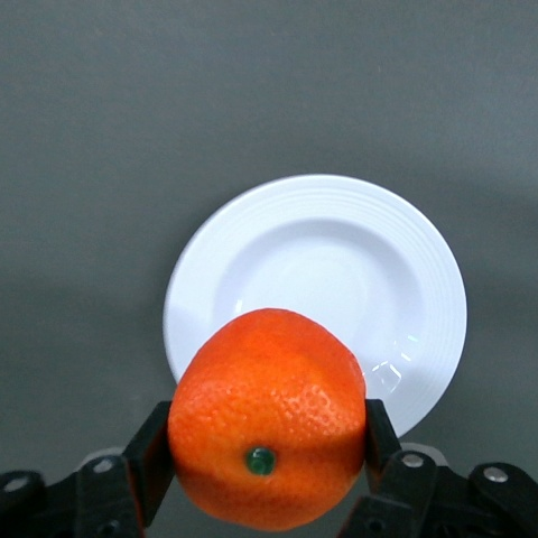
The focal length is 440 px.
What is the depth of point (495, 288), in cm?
35.4
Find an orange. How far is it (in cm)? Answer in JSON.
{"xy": [267, 426], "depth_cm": 12.3}
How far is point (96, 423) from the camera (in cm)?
35.6
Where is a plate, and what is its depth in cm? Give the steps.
Pixel: (332, 249)
Endpoints: (179, 258), (465, 329)
Size in the image = √((465 - 179)² + (329 - 258)²) = 295 px
Physical size ≈ 21.7 cm
Distance from the camera = focal length × physical size / size in the image = 440 × 21.7 / 295 = 32.4 cm
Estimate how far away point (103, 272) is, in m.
0.332
